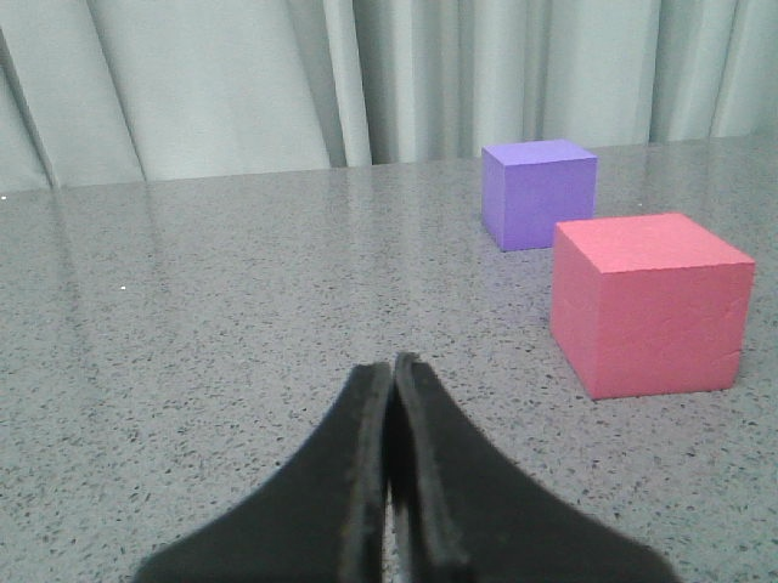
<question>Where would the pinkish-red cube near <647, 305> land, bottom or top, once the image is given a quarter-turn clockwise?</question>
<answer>bottom</answer>
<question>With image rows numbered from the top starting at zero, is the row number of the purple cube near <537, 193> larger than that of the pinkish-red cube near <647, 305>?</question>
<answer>no</answer>
